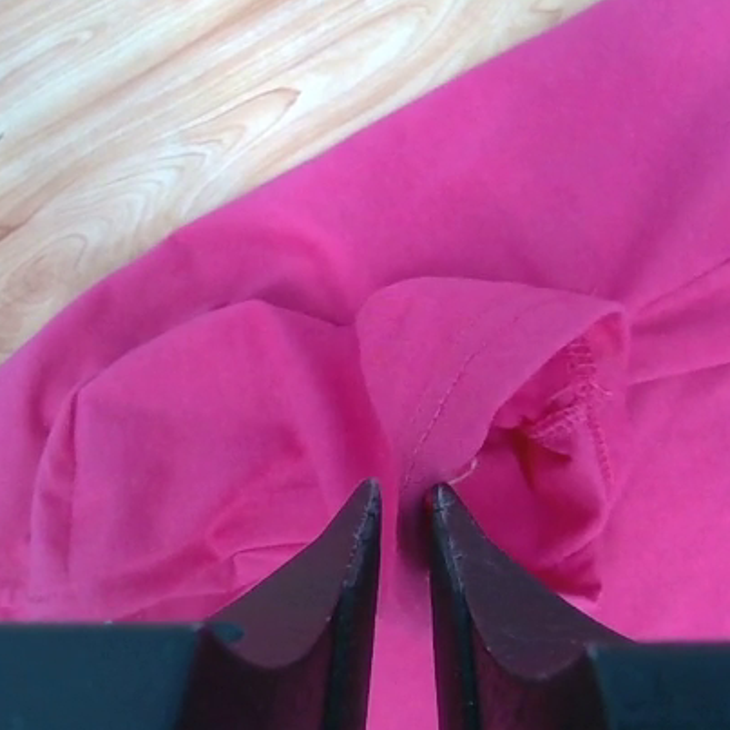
Advance the TCP 20 centimetres along its approach direction: would it remain short of the pink cloth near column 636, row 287?
No
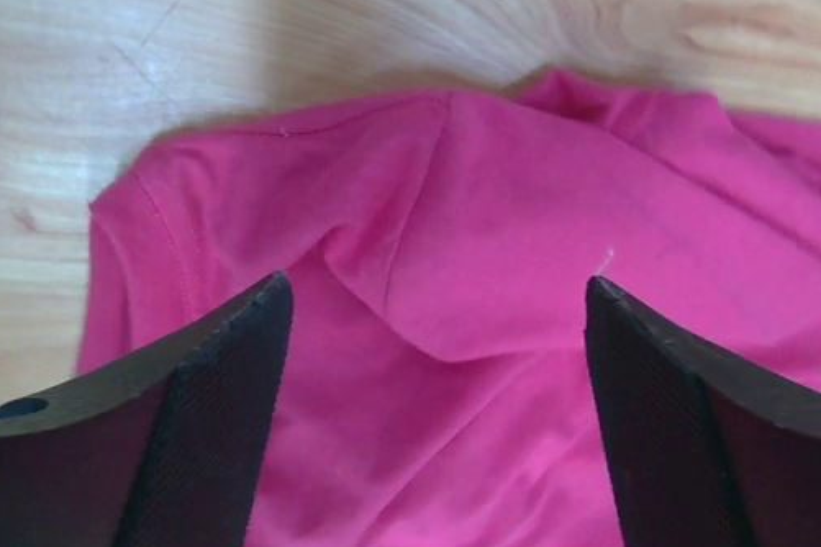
Advance the TCP 6 centimetres along its approach direction: would it remain short of the pink cloth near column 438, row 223?
No
